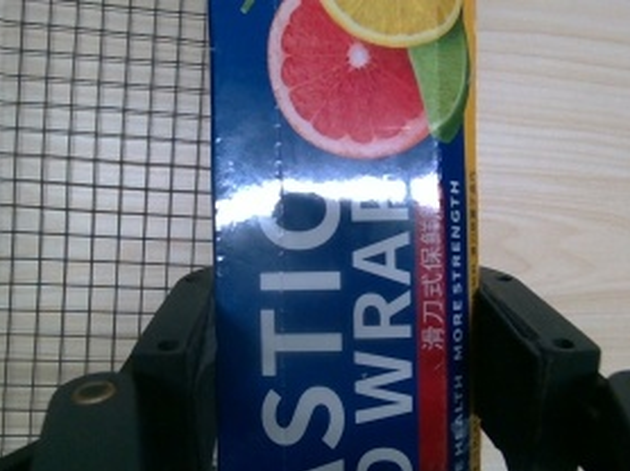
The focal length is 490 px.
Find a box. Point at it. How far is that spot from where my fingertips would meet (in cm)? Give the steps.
Where the fingertips would meet: at (339, 304), depth ~ 11.4 cm
Box: at (341, 89), depth ~ 8.4 cm
Forward = object depth - fingertip depth = 8.4 - 11.4 = -3.0 cm
Right of the fingertips ~ -0.2 cm
Down from the fingertips ~ -3.9 cm
Distance = sqrt(forward**2 + right**2 + down**2) = sqrt((-3.0)**2 + (-0.2)**2 + (-3.9)**2) = 4.9 cm
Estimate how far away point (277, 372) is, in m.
0.084
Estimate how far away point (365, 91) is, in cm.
8.4
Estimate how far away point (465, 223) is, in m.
0.085
